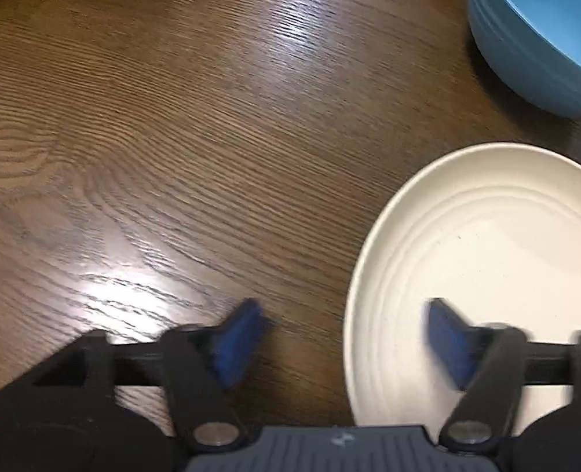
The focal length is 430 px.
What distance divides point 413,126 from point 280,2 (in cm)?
11.8

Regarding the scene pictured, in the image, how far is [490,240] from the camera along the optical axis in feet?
0.64

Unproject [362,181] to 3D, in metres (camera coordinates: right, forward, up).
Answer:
(0.035, 0.208, 0.027)

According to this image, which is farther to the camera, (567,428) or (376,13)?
(376,13)

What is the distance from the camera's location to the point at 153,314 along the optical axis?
0.582 ft

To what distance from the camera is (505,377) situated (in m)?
0.07

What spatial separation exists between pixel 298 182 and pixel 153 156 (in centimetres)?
7.3

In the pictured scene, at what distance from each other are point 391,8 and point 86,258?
0.24 meters

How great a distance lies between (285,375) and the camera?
0.17m

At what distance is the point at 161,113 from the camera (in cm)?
20.9

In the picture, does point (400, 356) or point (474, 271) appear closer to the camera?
point (400, 356)

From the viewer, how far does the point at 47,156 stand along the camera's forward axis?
0.641ft

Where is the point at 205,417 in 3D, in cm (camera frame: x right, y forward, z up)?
(-1.5, 6.8, -3.1)

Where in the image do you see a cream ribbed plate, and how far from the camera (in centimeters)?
(514,271), 19.2 centimeters

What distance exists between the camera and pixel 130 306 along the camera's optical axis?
177mm

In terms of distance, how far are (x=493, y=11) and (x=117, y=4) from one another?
228mm

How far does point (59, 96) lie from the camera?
0.21m

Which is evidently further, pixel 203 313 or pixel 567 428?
pixel 203 313

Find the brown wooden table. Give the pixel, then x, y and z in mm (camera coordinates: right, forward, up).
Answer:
(143, 103), at (-79, 210, 67)
